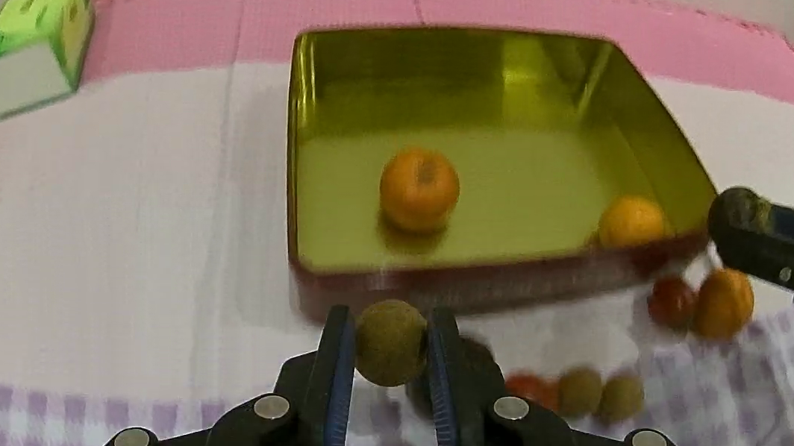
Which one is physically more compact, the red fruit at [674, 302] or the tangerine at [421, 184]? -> red fruit
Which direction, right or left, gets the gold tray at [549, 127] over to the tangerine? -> left
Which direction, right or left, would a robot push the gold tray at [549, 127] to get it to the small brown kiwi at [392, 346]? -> left
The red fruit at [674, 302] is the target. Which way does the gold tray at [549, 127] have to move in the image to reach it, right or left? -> right
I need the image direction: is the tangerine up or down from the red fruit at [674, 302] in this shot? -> up
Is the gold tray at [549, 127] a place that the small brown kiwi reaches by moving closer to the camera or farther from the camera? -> farther
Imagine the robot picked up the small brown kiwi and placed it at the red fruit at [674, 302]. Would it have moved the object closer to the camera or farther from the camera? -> farther
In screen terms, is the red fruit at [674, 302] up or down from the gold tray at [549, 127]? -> down
